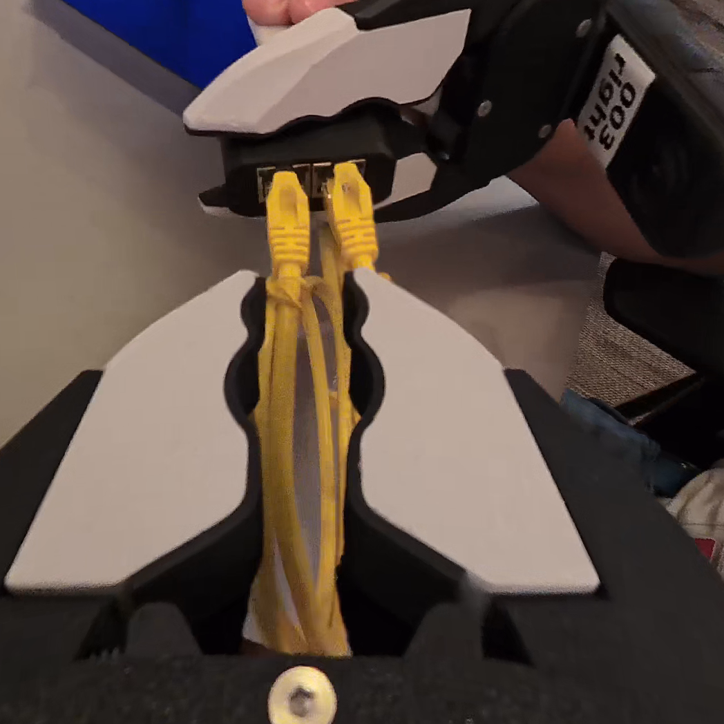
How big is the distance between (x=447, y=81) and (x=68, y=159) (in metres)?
0.246

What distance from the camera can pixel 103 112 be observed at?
13.44 inches

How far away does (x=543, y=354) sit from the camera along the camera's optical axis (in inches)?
15.57

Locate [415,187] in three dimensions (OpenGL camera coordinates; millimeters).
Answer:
(20, 70, -216)

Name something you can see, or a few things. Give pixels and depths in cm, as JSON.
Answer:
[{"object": "switch", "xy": [308, 150], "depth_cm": 16.9}]

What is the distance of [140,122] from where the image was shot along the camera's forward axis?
0.349 m

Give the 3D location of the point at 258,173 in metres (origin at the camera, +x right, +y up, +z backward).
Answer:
(-0.033, 0.060, -0.167)

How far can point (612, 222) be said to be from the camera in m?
0.397

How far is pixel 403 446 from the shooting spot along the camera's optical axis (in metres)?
0.082

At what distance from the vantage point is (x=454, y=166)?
21.8cm

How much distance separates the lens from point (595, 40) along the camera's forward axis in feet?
0.655

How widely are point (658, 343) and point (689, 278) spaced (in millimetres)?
68

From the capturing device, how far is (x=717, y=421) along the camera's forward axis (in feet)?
1.688
